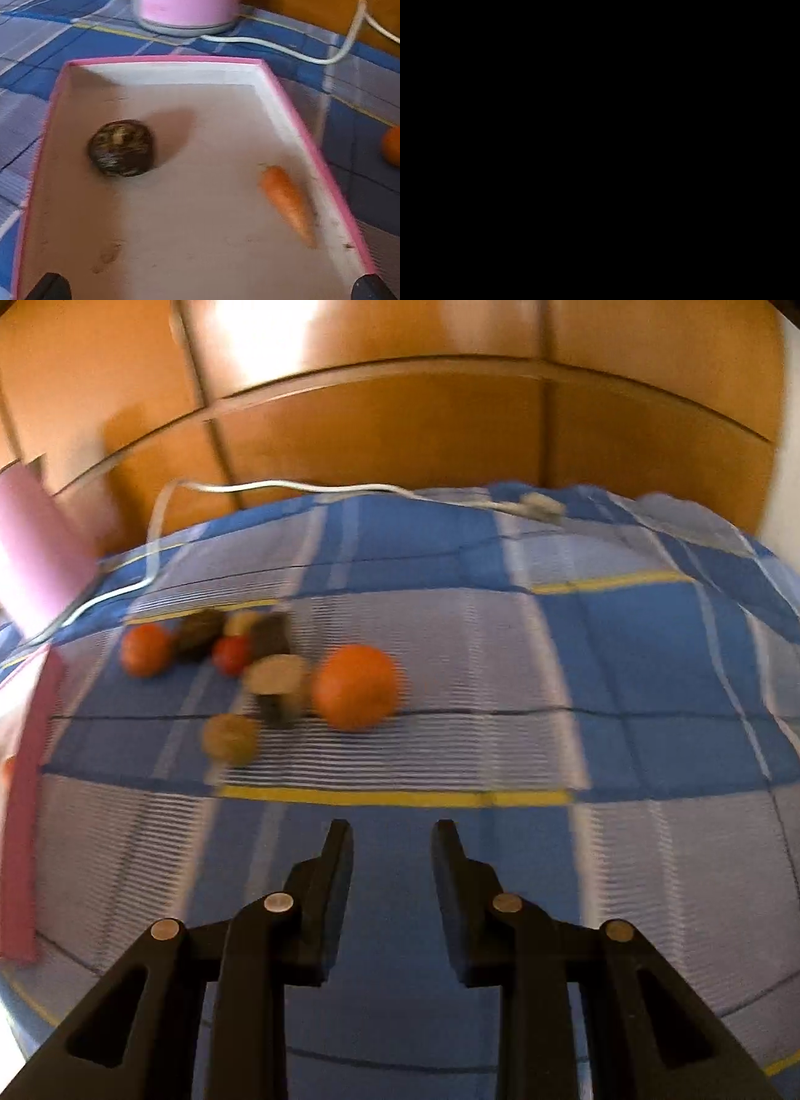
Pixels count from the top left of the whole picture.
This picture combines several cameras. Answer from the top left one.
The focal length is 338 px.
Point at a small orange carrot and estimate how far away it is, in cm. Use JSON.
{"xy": [287, 202], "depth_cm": 21.4}
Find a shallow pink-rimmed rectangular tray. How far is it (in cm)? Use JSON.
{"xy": [322, 174], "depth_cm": 21.7}
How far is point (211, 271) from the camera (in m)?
0.188
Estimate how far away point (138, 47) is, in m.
0.364
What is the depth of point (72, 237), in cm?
18.9
